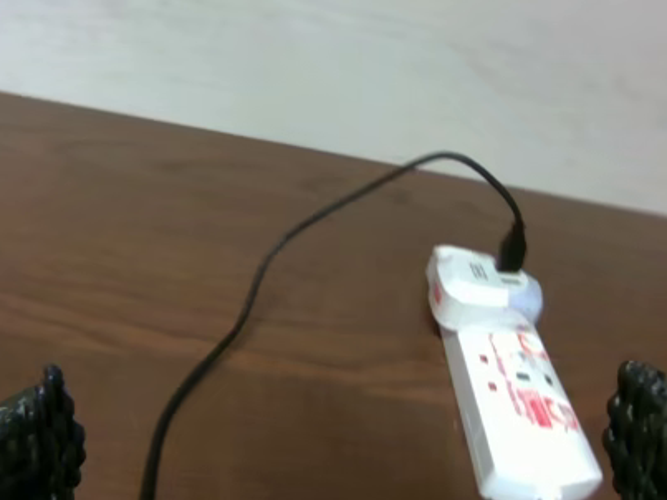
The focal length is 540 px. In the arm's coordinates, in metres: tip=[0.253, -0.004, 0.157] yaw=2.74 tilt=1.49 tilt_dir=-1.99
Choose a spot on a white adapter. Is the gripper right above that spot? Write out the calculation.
White adapter: at (535, 466)
Spot straight below the gripper: below the image
Error right in the image ≈ 0.127 m
Error up in the image ≈ 0.114 m
Image right, in the arm's axes = (cos(yaw), sin(yaw)) = (cos(2.74), sin(2.74)) = (-0.920, 0.391)
Image up, in the arm's axes = (-sin(yaw), cos(yaw)) = (-0.391, -0.920)
Move = error right × image right + error up × image up = 0.127 × (-0.920, 0.391) + 0.114 × (-0.391, -0.920) = (-0.161, -0.055) m
Target = tip + move = (0.253, -0.004) + (-0.161, -0.055) = (0.092, -0.059) m
Distance to move = √((-0.161)² + (-0.055)²) = 0.170 m
Lined up (within 0.02 m)? 0.170 ≥ 0.02, so no
